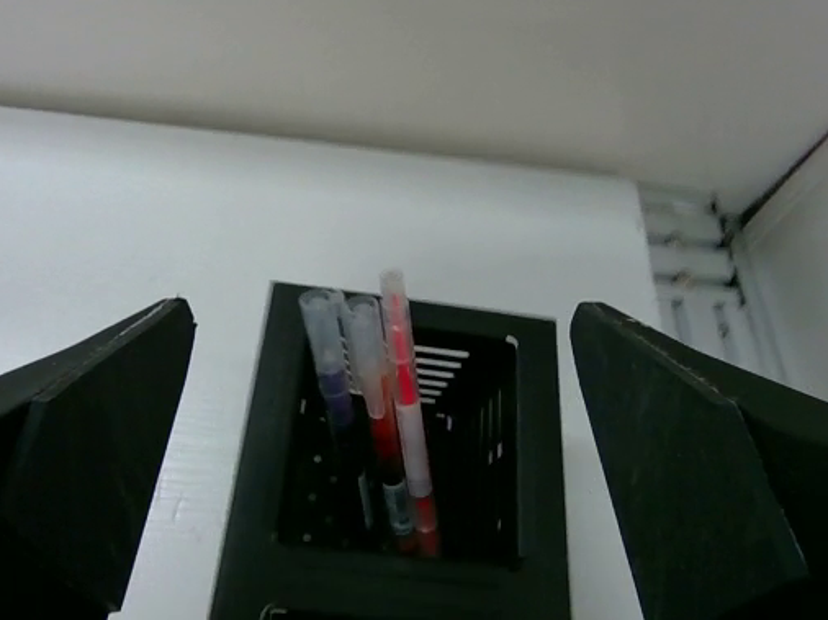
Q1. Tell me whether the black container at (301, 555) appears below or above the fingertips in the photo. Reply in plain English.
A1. The black container at (301, 555) appears below the fingertips in the photo.

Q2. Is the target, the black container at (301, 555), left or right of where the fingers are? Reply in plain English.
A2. The black container at (301, 555) is positioned to the gripper's left.

